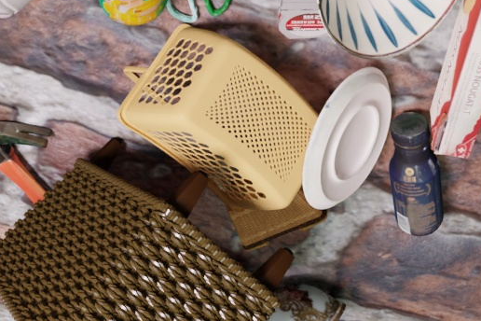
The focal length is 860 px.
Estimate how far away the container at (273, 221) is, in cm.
99.9
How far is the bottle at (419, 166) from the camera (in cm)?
95.6
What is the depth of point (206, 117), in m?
0.819
